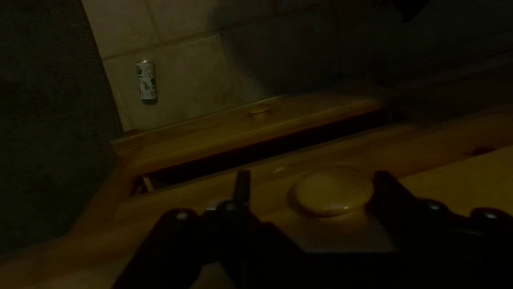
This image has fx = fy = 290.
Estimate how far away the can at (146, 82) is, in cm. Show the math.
Real size ≈ 10.5 cm
Edge pixels: (144, 60), (149, 103)
Size in the image = √((149 − 144)² + (103 − 60)²) = 43 px
Distance = focal length × real size / size in the image = 290 × 10.5 / 43 = 70.8 cm
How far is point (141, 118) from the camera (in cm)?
75.9
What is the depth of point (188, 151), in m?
0.531
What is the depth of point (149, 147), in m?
0.590
